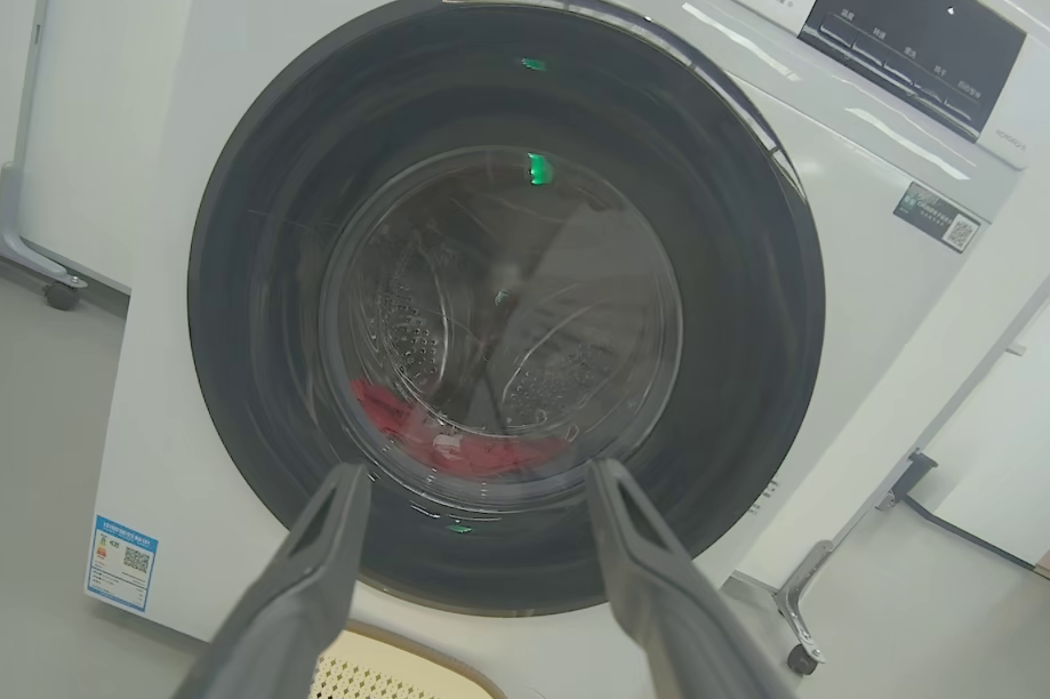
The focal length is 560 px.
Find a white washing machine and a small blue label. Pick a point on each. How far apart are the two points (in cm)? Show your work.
White washing machine: at (570, 216), depth ≈ 43.0 cm
Small blue label: at (123, 551), depth ≈ 54.7 cm
Gap across the image ≈ 51.2 cm
Depth gap = 54.7 - 43.0 = 11.7 cm
Distance = √(gap across the image² + depth gap²) = √(51.2² + 11.7²) = 52.5 cm
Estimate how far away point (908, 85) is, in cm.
35.0
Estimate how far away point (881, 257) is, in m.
0.39
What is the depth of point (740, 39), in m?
0.35
